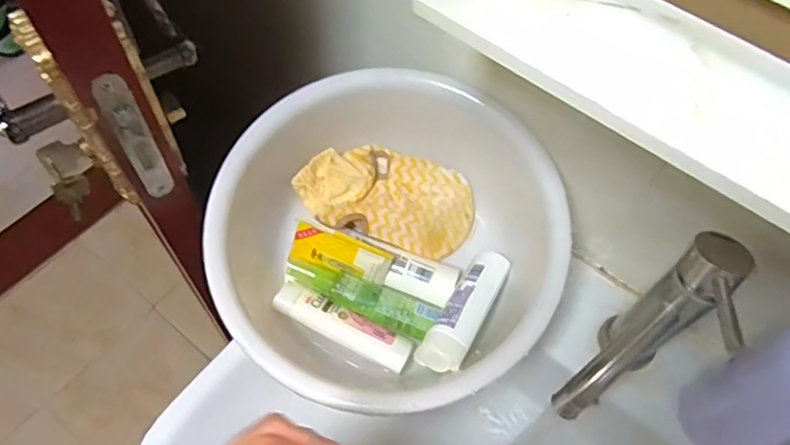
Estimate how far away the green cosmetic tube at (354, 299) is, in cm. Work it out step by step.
Edge pixels: (286, 266), (432, 326)
Actual span ≈ 15.4 cm
Span in pixels = √((432 - 286)² + (326 - 266)²) = 158 px
Focal length ≈ 570 px
Distance = focal length × actual span / span in pixels = 570 × 15.4 / 158 = 55.6 cm
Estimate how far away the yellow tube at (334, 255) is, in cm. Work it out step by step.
Edge pixels: (292, 239), (389, 266)
Actual span ≈ 9.8 cm
Span in pixels = √((389 - 292)² + (266 - 239)²) = 101 px
Distance = focal length × actual span / span in pixels = 570 × 9.8 / 101 = 55.3 cm
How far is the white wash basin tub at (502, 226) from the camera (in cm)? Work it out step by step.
Edge pixels: (202, 239), (572, 239)
Actual span ≈ 35.3 cm
Span in pixels = 572 - 202 = 370 px
Distance = focal length × actual span / span in pixels = 570 × 35.3 / 370 = 54.4 cm
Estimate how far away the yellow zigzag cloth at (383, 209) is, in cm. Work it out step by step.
Edge pixels: (299, 169), (473, 227)
Actual span ≈ 19.2 cm
Span in pixels = √((473 - 299)² + (227 - 169)²) = 183 px
Distance = focal length × actual span / span in pixels = 570 × 19.2 / 183 = 59.8 cm
